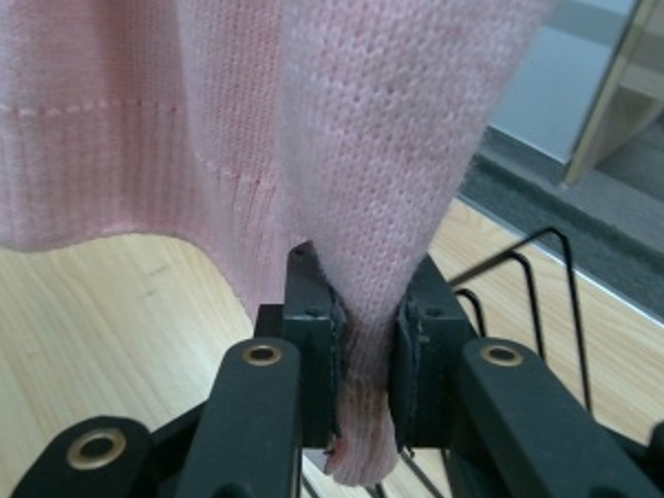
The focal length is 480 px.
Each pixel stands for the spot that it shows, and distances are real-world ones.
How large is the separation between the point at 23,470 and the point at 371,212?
343 millimetres

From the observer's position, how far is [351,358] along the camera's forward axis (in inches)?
3.71

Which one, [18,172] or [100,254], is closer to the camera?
[18,172]

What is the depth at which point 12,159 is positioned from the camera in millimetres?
130

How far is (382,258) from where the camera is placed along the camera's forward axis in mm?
85

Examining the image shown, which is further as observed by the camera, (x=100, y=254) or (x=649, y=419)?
(x=100, y=254)

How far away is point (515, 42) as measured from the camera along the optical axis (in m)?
0.07

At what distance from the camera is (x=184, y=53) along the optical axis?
131mm

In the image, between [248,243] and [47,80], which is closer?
[47,80]

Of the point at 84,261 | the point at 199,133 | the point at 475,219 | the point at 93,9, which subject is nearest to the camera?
the point at 93,9

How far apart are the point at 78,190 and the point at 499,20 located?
5.44 inches

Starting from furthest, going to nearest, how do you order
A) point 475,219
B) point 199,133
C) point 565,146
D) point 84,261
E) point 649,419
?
point 565,146 > point 475,219 > point 84,261 > point 649,419 > point 199,133

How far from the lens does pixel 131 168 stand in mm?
162

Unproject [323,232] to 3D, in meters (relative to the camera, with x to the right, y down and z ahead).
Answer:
(-0.002, -0.003, 0.087)

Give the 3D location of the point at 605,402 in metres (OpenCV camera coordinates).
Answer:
(0.193, 0.108, 0.343)

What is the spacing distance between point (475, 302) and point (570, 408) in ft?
1.07

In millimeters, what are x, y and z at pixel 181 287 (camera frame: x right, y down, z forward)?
(-131, 34, 413)

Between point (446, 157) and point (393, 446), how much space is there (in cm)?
6.9

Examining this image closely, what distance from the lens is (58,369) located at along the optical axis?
357 mm

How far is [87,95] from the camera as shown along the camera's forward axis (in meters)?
0.14

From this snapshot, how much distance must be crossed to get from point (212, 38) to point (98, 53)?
41mm

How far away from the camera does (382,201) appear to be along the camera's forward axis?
0.262ft

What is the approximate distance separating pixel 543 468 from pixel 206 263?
406 millimetres
